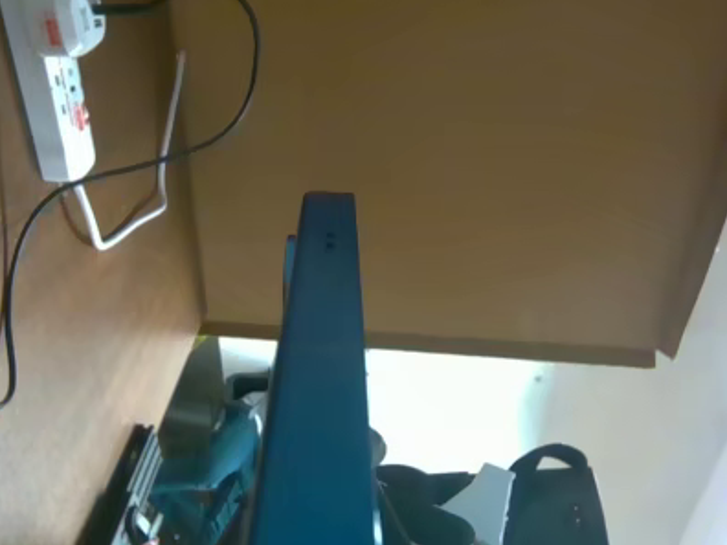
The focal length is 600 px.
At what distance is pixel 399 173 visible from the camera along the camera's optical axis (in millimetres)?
886

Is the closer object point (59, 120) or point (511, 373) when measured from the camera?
point (59, 120)

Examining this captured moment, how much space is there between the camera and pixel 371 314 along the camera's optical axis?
101.2cm

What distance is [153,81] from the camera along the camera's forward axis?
0.74m

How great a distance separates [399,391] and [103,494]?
2.46m

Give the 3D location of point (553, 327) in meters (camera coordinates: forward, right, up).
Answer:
(1.004, 0.313, -0.092)

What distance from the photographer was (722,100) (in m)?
0.82

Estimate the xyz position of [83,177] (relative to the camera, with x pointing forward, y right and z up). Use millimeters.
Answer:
(546, -263, 90)

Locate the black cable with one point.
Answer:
(8, 292)

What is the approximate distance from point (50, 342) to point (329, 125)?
1.648 feet

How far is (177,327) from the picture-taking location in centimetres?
86.1

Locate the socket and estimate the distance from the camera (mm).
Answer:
(55, 59), 449 mm

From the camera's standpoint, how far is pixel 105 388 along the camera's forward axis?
613mm

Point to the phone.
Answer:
(324, 382)

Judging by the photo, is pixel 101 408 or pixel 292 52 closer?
pixel 101 408

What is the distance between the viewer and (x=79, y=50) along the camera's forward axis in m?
0.43

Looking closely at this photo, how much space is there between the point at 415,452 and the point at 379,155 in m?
2.58

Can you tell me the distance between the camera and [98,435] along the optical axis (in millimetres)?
594

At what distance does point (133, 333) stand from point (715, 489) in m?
3.43

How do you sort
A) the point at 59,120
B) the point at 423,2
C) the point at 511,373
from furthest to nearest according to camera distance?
1. the point at 511,373
2. the point at 423,2
3. the point at 59,120
